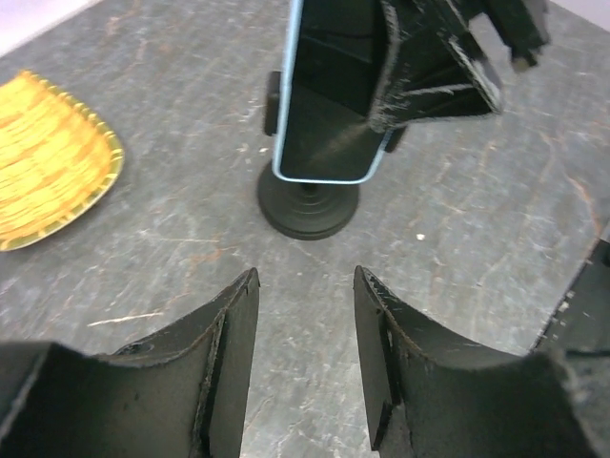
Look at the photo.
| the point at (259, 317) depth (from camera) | 36.3 cm |
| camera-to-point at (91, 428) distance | 4.2 cm |
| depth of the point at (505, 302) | 37.8 cm |
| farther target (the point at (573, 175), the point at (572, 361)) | the point at (573, 175) |
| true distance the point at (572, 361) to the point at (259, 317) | 34.5 cm |
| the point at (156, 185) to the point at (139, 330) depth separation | 6.2 cm |
